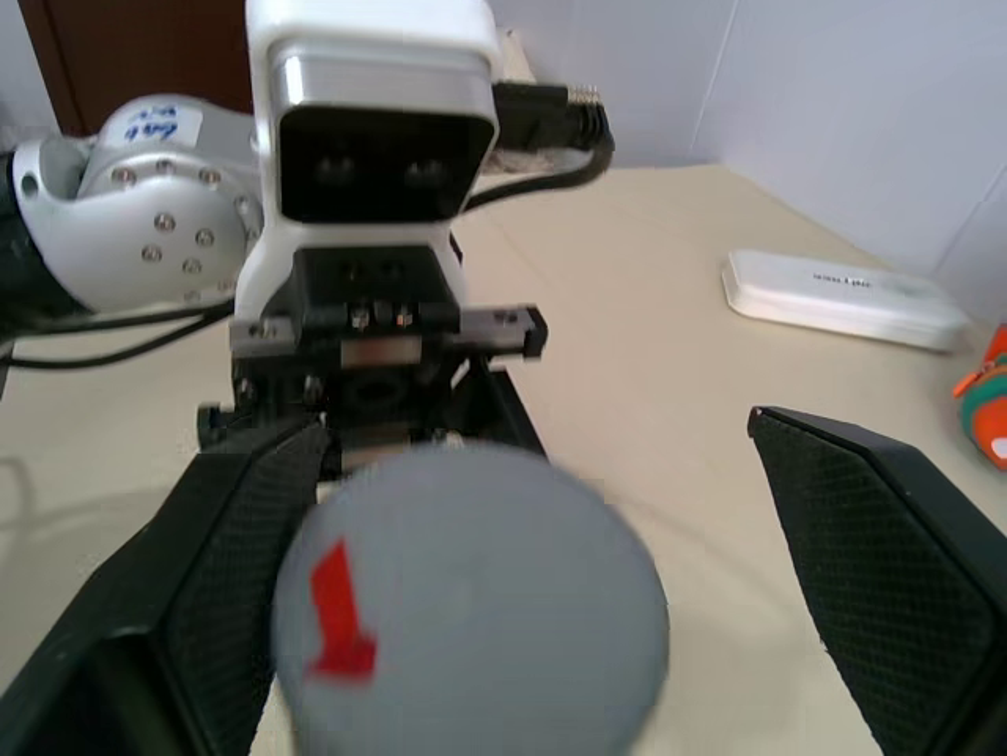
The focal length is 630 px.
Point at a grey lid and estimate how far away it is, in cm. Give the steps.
Pixel: (509, 597)
Edges: (276, 600), (664, 600)
Size in pixels = 664 - 276 = 388 px
True size ≈ 4.6 cm
Distance from the camera = focal length · true size / size in pixels = 630 · 4.6 / 388 = 7.5 cm
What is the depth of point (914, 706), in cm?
6.4
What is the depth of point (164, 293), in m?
0.20
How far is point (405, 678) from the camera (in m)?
0.06
